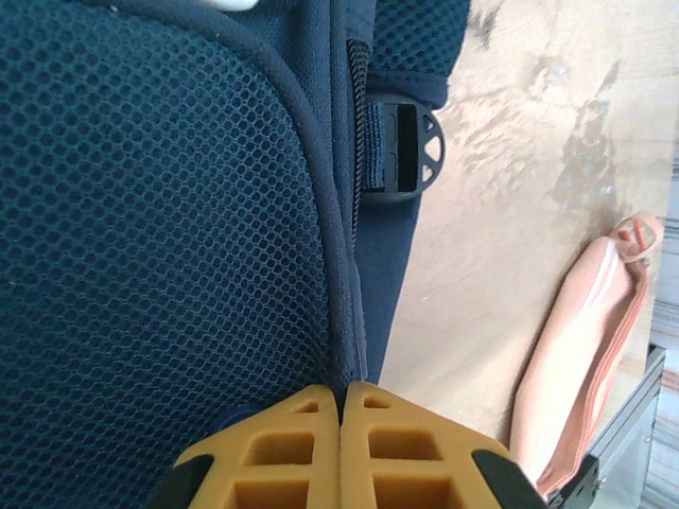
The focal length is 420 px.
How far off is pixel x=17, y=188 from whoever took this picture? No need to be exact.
7cm.
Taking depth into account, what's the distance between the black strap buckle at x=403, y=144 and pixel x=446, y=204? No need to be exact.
10cm.
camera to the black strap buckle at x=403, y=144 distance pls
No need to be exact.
13cm.
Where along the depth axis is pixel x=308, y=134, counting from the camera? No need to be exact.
9cm.
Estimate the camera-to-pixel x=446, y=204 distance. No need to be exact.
22cm.
